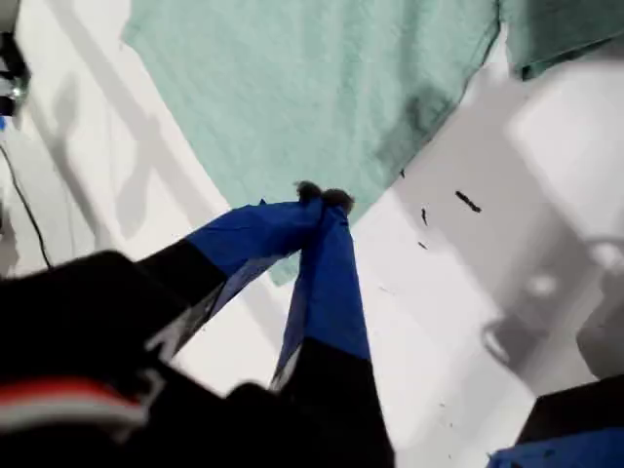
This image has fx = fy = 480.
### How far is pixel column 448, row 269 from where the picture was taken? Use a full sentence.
Judging by eye, pixel column 448, row 269 is 252 millimetres from the camera.

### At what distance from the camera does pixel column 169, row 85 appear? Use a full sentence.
The camera sees pixel column 169, row 85 at a depth of 342 millimetres.

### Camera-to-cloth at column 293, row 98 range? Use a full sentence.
The camera is separated from the cloth at column 293, row 98 by 281 millimetres.

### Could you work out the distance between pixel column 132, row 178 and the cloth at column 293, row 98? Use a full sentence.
The direct distance between pixel column 132, row 178 and the cloth at column 293, row 98 works out to 181 millimetres.

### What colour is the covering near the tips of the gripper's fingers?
Blue

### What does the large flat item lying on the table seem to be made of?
Soft fabric

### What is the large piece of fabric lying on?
The fabric is lying on a white surface.

